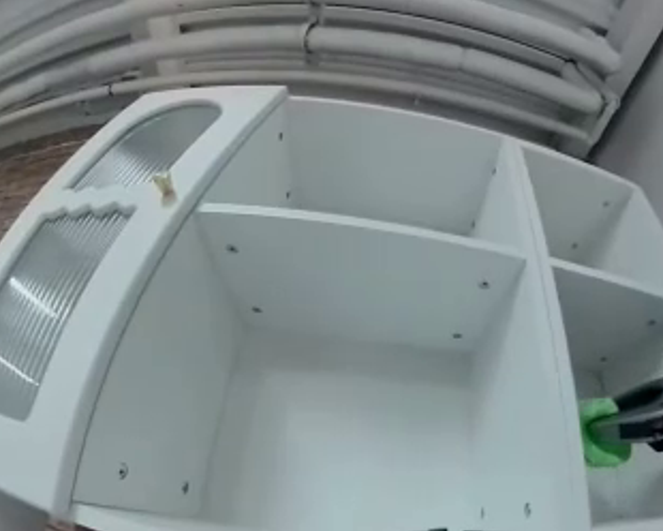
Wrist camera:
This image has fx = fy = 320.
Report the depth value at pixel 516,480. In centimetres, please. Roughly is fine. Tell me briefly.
About 24 cm.
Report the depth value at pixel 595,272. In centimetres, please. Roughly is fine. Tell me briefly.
About 32 cm.
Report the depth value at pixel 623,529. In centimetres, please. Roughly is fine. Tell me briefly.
About 12 cm.
